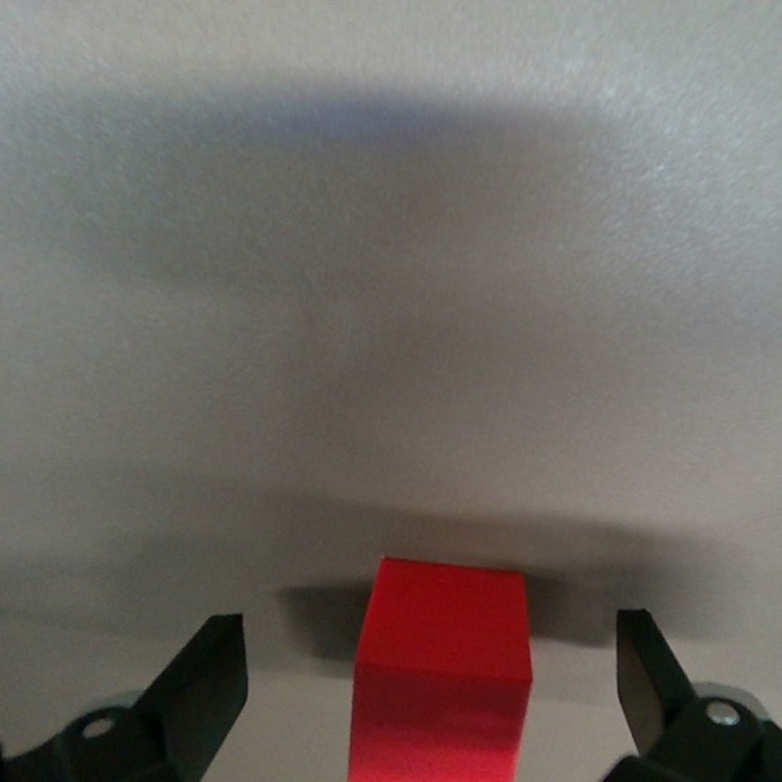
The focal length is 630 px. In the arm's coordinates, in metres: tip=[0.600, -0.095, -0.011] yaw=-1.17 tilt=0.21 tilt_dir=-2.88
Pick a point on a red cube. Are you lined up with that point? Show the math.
Red cube: at (445, 668)
Spot straight below the gripper: (431, 623)
Gap right in the picture ≈ 0.006 m
Gap up in the picture ≈ 0.015 m, ignoring height (the point only appears below the landing spot because of the viewpoint)
Picture right, in the arm's axes = (cos(yaw), sin(yaw)) = (cos(-1.17), sin(-1.17)) = (0.390, -0.921)
Picture up, in the arm's axes = (-sin(yaw), cos(yaw)) = (0.921, 0.390)
Move = gap right · picture right + gap up · picture up = 0.006 · (0.390, -0.921) + 0.015 · (0.921, 0.390) = (0.016, 0.000) m
New position = tip + move = (0.600, -0.095) + (0.016, 0.000) = (0.616, -0.095) m
Distance to move = √(0.016² + 0.000²) = 0.016 m
Lined up (within 0.02 m)? 0.016 < 0.02, so yes
